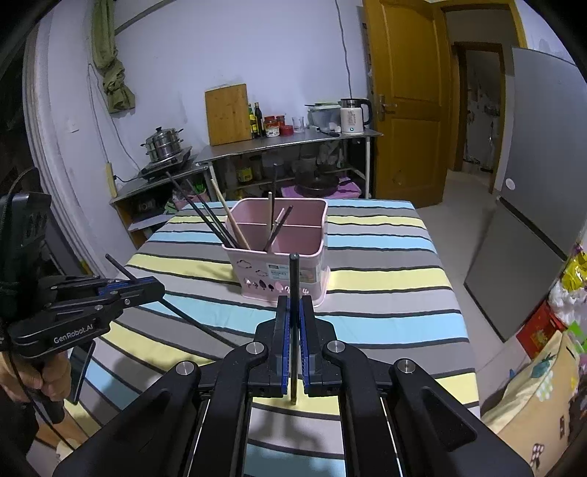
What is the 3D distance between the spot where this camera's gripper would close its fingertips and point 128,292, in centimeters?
13.3

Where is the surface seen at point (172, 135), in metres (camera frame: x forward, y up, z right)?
(1.196, 0.722, -0.778)

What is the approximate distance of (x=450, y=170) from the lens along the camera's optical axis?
2.58 metres

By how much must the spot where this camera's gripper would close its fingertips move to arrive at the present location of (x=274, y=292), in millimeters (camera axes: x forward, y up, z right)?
(233, -39, -29)

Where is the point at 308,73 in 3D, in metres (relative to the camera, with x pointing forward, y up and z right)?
(1.338, 1.301, 0.123)

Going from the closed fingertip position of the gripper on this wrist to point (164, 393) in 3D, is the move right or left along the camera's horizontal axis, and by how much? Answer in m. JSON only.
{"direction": "left", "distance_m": 0.042}

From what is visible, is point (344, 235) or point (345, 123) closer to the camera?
point (344, 235)

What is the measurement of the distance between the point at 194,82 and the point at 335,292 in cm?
173.9

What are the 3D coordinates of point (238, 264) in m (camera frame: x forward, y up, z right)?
(0.341, -0.028, -0.083)

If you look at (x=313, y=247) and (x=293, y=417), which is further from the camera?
(x=313, y=247)

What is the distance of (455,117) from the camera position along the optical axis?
81.61 inches

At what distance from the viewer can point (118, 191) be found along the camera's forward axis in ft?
4.00

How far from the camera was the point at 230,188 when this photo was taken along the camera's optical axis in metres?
1.61

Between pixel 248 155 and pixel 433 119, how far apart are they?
1517mm

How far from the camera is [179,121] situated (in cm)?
136.6

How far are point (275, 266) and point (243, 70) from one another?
5.395 ft

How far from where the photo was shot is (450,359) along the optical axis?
0.740 feet

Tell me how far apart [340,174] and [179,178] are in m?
1.18

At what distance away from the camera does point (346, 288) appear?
371 mm

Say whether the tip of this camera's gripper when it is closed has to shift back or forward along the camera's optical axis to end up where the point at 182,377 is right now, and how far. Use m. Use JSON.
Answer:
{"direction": "back", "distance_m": 0.069}

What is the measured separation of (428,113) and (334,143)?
0.84 meters

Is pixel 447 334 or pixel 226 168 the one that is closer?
pixel 447 334

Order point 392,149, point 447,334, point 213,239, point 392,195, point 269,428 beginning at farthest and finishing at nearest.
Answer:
point 392,195 > point 392,149 > point 213,239 > point 447,334 > point 269,428

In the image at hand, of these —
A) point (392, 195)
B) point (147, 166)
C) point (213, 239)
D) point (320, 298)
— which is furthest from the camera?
point (392, 195)

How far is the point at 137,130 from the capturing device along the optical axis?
50.96 inches

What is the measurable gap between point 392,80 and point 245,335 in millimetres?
1706

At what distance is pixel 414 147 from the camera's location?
1478mm
